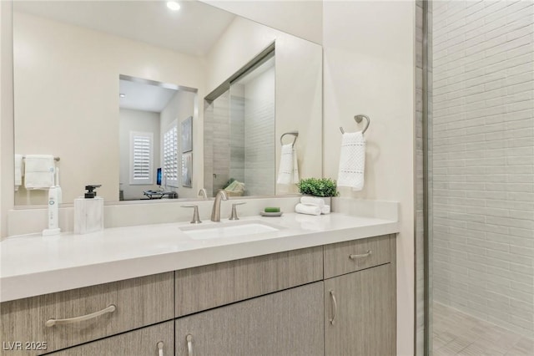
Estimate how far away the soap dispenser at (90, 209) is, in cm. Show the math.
Edge pixels: (88, 184), (88, 232)
Physical size ≈ 19.4 cm
Apparent size = 232 - 184 = 48 px
Focal length ≈ 260 px
Distance = focal length × physical size / apparent size = 260 × 19.4 / 48 = 105.1 cm
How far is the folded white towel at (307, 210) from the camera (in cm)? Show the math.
Edge pixels: (294, 207), (320, 211)
Physical size ≈ 16.6 cm
Apparent size = √((320 - 294)² + (211 - 207)²) = 26 px
Distance = focal length × physical size / apparent size = 260 × 16.6 / 26 = 166.0 cm
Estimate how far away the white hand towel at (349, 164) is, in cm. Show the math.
Edge pixels: (357, 131), (355, 190)
Physical size ≈ 35.3 cm
Apparent size = √((357 - 355)² + (190 - 131)²) = 59 px
Distance = focal length × physical size / apparent size = 260 × 35.3 / 59 = 155.6 cm
